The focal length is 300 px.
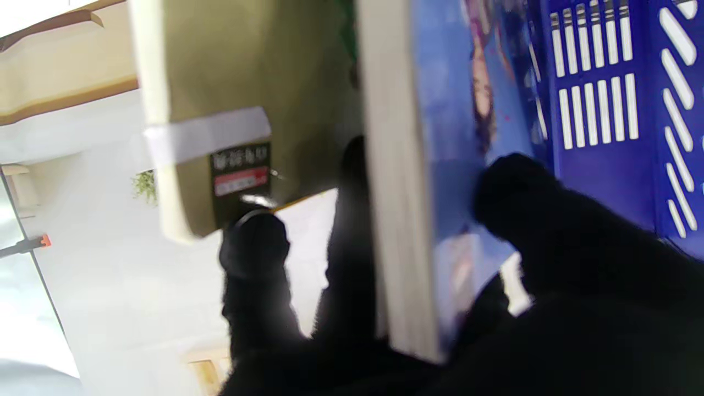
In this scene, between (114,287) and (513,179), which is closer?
(513,179)

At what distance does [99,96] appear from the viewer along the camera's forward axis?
398 mm

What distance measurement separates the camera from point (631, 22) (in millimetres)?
192

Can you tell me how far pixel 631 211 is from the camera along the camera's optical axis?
0.706 feet

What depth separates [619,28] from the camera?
0.643 ft

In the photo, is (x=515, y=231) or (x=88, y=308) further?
(x=88, y=308)

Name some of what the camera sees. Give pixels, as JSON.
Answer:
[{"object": "cover", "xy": [444, 165]}]

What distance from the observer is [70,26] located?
0.37m

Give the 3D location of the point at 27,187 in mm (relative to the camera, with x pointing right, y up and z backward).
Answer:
(-493, 18, -453)

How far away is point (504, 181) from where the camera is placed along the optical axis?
78 mm

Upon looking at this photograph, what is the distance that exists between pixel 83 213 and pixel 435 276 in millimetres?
595

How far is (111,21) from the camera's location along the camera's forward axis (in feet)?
1.21

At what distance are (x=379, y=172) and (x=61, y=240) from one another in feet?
2.10

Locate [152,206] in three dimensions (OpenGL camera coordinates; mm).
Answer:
(-298, -12, -457)

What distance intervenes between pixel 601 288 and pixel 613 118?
221mm

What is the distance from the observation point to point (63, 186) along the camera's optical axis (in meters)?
0.45

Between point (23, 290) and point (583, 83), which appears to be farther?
point (23, 290)

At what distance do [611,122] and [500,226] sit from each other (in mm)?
210
